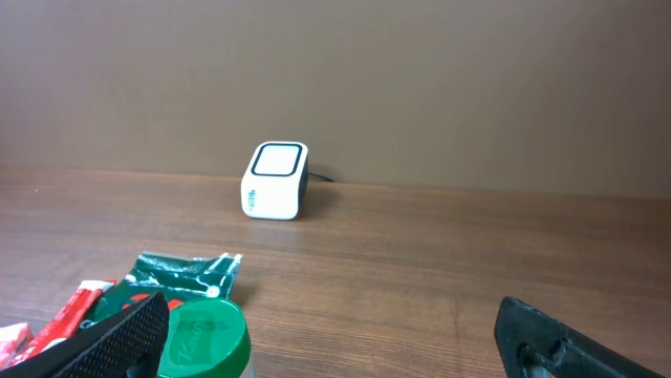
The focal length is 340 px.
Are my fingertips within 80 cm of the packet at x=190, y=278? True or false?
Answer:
True.
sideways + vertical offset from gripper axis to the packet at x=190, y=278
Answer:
15.4 cm left, then 16.9 cm down.
